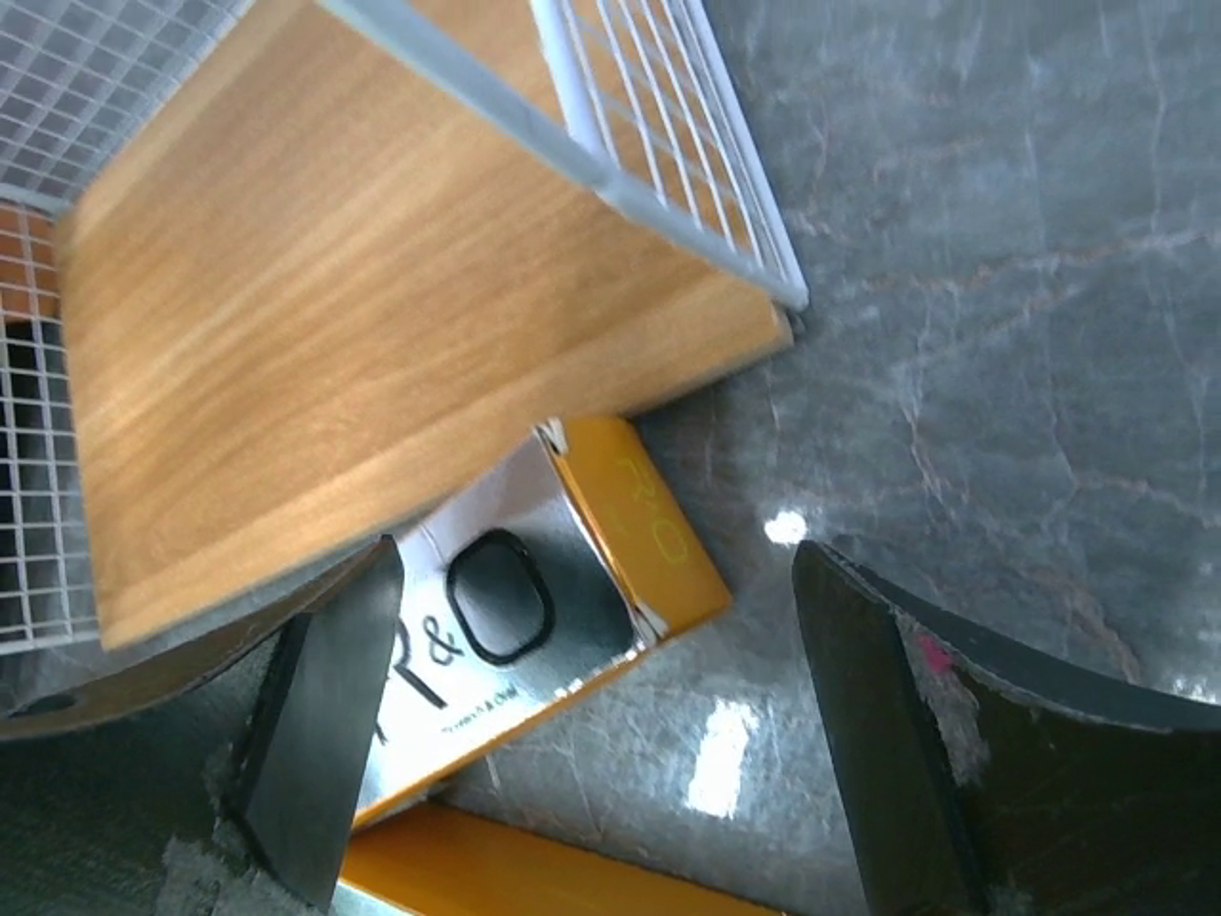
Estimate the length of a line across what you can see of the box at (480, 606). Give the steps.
Real size ≈ 4.6 cm
Endpoints: (428, 520), (548, 715)
Size in pixels = √((548 - 428)² + (715 - 520)²) = 229 px
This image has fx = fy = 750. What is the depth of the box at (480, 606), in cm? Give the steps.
Distance = focal length · real size / size in pixels = 750 · 4.6 / 229 = 15.1 cm
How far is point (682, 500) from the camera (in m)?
0.174
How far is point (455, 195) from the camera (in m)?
0.197
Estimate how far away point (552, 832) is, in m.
0.191
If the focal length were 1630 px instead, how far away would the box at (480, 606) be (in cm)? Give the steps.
Distance = focal length · real size / size in pixels = 1630 · 4.6 / 229 = 32.7 cm
